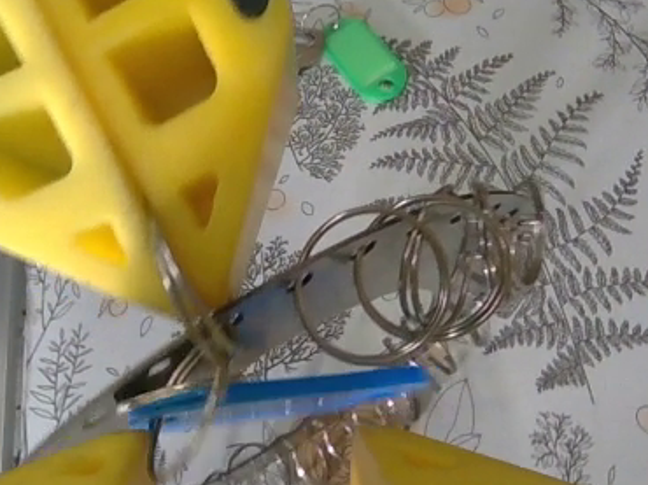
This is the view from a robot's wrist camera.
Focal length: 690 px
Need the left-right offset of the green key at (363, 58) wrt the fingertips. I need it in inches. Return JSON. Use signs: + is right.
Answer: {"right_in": 2.0}
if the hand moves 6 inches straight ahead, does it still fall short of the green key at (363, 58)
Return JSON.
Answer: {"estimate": true}
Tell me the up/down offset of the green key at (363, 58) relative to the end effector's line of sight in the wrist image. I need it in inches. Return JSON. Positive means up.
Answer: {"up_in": 0.2}
